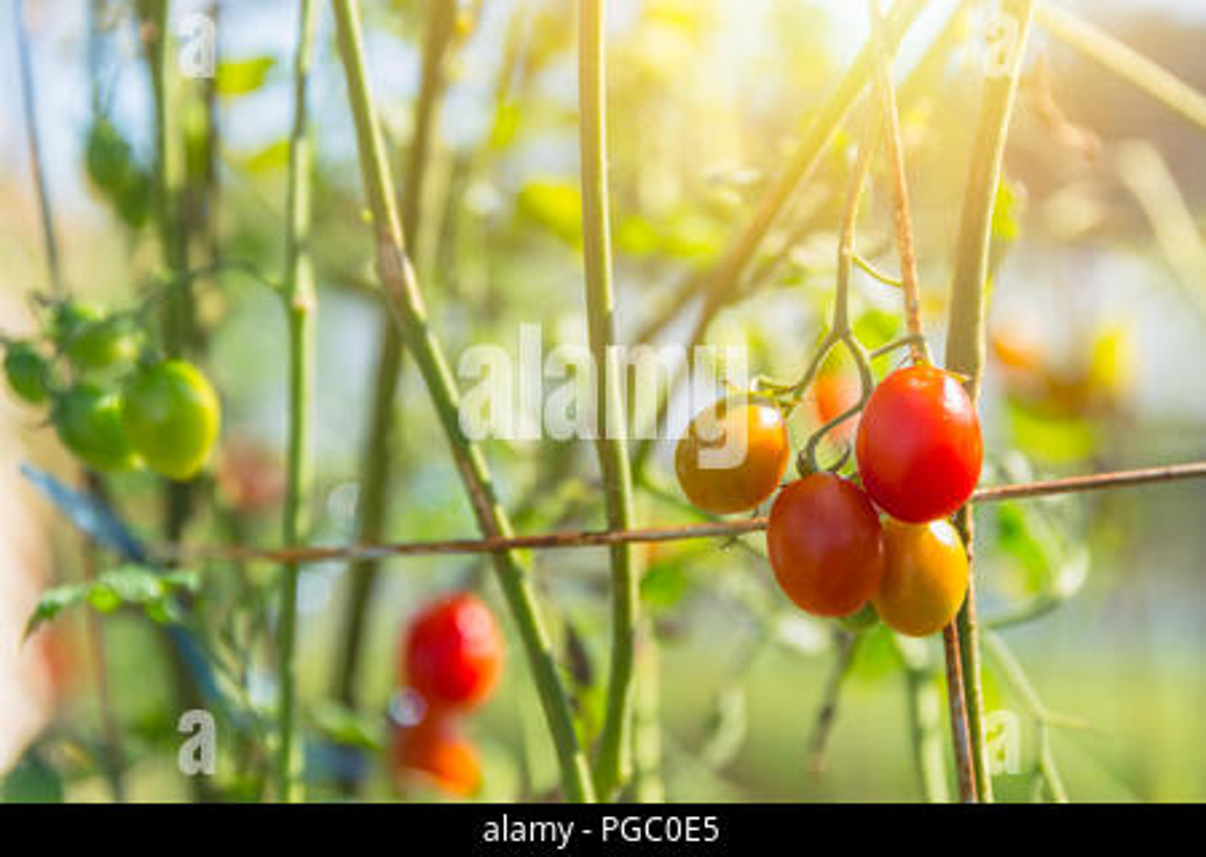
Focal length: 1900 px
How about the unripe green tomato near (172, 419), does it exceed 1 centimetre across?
Yes
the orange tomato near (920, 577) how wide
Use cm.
Approx. 2.5 centimetres
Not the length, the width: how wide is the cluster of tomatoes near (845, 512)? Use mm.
Approx. 65 millimetres
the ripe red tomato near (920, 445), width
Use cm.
Approx. 2.7 centimetres
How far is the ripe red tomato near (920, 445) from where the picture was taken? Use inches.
Approx. 15.6 inches
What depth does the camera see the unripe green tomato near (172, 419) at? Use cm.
Approx. 54.2 centimetres
